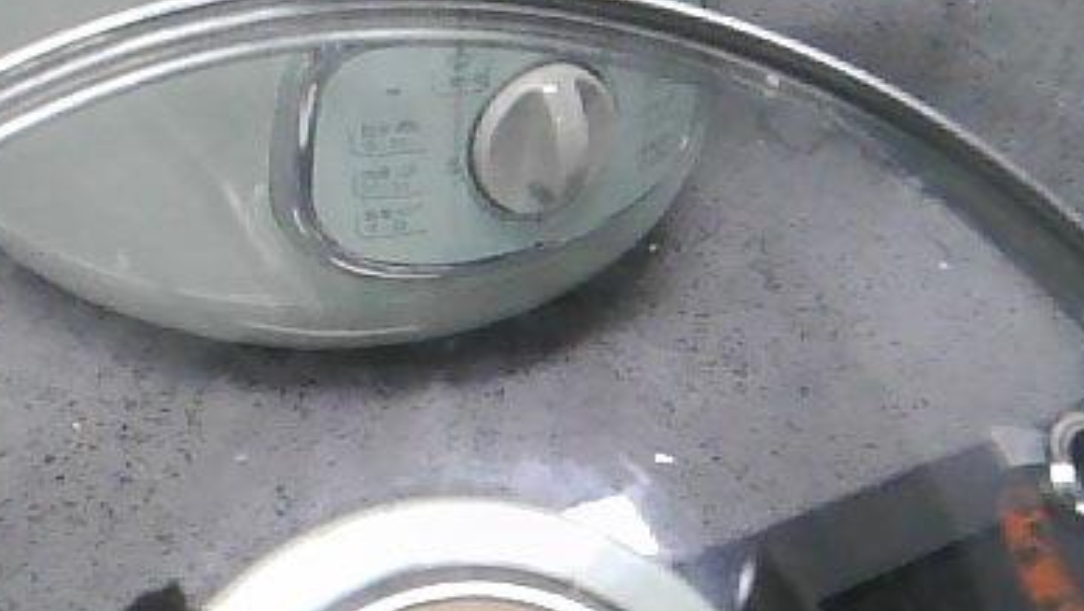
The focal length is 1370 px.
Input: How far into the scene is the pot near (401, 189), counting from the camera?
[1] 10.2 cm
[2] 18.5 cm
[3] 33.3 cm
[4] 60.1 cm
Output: 3
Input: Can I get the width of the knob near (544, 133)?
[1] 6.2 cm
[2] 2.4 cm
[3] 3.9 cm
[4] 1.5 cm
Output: 3
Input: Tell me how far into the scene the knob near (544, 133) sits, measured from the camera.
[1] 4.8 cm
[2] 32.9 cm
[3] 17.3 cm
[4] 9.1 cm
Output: 2
